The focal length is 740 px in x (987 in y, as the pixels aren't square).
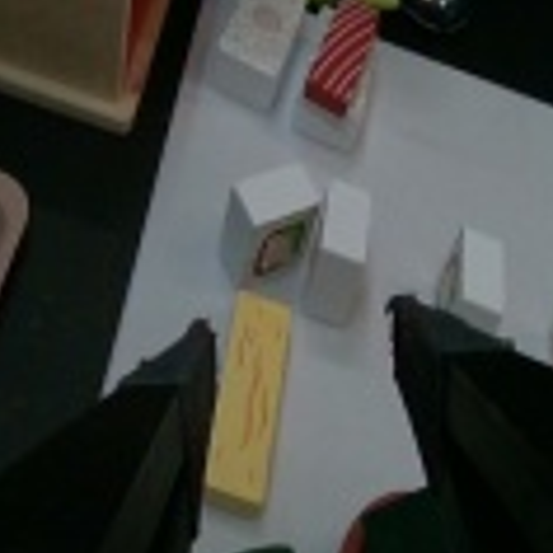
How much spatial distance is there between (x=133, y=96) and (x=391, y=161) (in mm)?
152

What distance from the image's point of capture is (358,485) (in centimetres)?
32.7

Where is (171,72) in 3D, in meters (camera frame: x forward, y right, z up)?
(0.423, -0.061, 0.089)

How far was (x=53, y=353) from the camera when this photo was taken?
322mm

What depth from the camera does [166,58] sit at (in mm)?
427

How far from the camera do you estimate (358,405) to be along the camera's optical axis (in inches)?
13.63

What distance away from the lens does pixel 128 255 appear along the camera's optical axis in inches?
13.99

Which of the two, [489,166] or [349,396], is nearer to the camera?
[349,396]

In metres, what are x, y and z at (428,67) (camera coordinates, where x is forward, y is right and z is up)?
(0.485, 0.102, 0.105)

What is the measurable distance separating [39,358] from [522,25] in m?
0.402

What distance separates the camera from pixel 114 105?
0.388 meters

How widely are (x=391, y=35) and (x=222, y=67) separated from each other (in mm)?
144

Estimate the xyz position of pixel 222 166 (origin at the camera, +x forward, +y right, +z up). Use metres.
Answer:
(0.397, -0.029, 0.045)

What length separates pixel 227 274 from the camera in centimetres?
36.3

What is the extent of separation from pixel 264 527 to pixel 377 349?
0.095 meters

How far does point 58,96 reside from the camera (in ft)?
1.258

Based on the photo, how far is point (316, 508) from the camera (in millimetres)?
316

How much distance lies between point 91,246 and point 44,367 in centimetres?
5.5

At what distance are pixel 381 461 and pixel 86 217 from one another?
0.165 metres
